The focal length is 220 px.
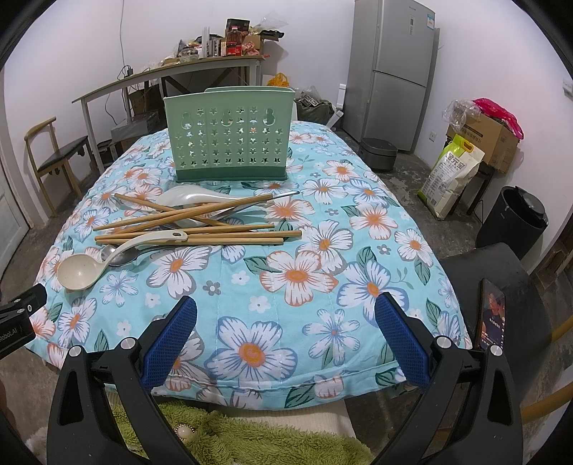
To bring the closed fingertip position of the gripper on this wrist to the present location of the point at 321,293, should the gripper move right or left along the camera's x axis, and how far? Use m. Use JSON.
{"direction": "right", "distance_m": 0.032}

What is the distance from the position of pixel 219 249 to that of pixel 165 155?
27.9 centimetres

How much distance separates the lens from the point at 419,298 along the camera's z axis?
191 millimetres

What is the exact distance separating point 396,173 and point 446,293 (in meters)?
1.587

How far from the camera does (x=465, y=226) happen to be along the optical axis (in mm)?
1103

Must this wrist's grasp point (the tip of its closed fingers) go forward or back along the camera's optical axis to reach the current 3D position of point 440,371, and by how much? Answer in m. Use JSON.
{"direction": "back", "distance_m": 0.082}

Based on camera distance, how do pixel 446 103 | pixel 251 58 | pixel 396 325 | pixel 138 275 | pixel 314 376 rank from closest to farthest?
1. pixel 396 325
2. pixel 314 376
3. pixel 138 275
4. pixel 251 58
5. pixel 446 103

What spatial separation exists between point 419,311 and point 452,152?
132.6cm

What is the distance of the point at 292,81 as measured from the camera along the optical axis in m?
1.848

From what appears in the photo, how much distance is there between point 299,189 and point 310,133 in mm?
244

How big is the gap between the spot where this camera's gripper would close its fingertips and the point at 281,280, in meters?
0.073

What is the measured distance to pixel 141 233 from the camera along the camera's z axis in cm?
21.8

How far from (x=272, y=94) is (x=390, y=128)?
196.3 cm

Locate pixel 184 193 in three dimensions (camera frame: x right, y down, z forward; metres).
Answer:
(-0.132, -0.057, 0.266)

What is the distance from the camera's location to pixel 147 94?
53.15 inches

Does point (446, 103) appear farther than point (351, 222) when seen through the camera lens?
Yes

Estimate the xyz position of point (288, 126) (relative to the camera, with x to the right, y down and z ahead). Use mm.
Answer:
(6, -157, 284)

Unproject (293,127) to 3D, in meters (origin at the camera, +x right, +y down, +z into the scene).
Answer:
(0.022, -0.272, 0.499)

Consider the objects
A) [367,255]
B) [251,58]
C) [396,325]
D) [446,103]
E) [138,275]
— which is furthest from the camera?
[446,103]

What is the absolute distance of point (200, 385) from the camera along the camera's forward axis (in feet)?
0.435

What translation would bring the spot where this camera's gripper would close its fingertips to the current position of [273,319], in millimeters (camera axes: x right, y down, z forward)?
(-10, 31, 42)

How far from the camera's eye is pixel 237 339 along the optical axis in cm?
15.5

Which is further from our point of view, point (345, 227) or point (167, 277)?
point (345, 227)

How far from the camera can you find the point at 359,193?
31.4cm

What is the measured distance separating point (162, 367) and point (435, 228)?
4.490 feet

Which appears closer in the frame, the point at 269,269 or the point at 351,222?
the point at 269,269

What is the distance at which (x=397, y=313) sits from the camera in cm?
8.6
